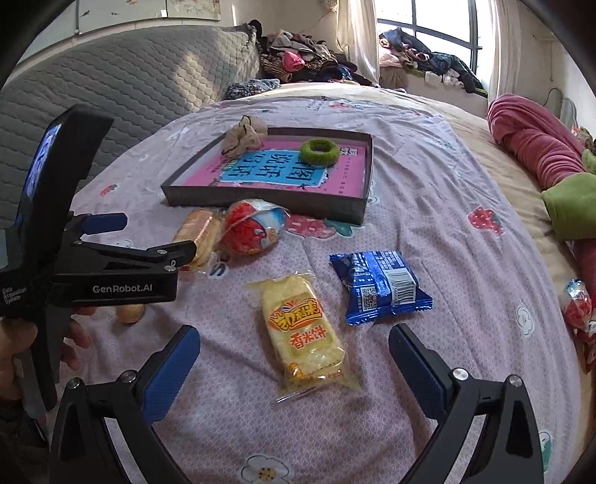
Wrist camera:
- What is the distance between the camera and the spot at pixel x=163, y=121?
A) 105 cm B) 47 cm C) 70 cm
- C
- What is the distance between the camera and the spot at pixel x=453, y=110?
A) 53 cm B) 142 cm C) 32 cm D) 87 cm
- D
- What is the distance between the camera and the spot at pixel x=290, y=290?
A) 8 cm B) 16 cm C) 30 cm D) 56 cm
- B
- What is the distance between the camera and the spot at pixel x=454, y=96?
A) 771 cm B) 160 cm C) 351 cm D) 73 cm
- B
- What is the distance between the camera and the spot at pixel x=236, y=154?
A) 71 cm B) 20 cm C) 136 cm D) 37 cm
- D
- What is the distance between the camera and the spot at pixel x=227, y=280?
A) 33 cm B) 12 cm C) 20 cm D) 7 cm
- C
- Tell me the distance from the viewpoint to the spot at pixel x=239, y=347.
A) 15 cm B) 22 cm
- A
